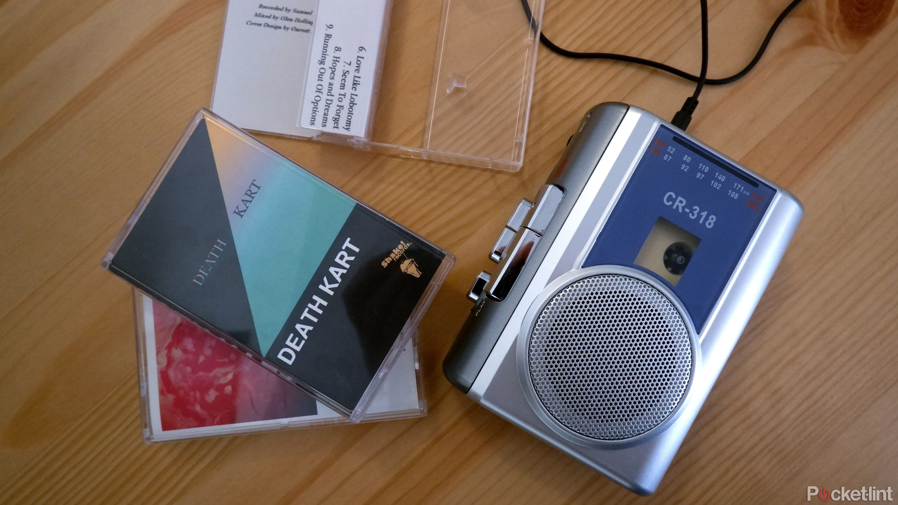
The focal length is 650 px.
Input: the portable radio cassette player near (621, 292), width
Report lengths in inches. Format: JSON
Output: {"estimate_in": 3.6}
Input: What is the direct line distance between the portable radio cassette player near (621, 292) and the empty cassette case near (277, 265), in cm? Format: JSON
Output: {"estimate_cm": 12.2}
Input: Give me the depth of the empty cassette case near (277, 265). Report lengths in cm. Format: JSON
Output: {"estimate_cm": 23.7}
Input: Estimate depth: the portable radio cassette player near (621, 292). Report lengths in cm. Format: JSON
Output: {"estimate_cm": 22.2}
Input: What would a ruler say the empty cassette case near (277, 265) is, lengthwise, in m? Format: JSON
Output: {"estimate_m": 0.109}
